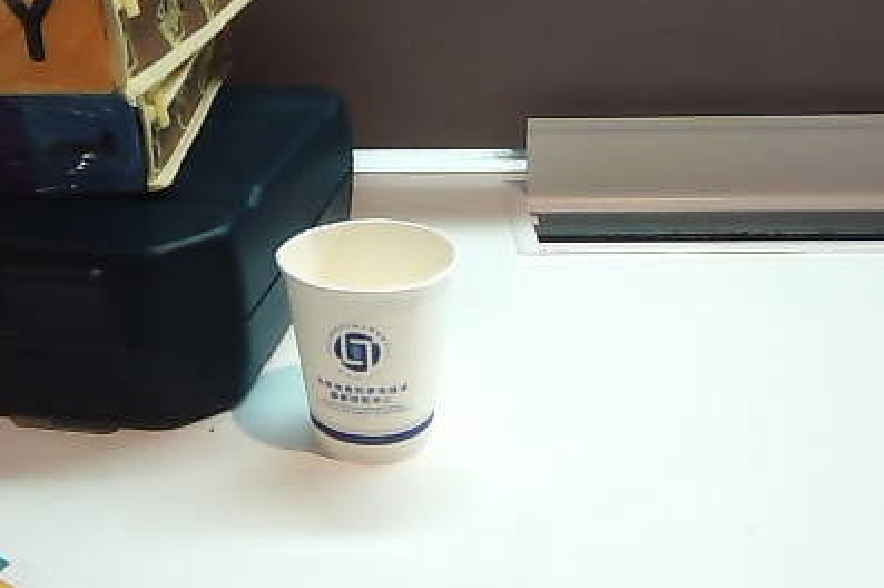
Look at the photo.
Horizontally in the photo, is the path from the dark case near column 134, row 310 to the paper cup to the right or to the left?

Right.

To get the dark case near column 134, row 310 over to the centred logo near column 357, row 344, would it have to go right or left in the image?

Right.

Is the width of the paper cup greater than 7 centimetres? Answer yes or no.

No.

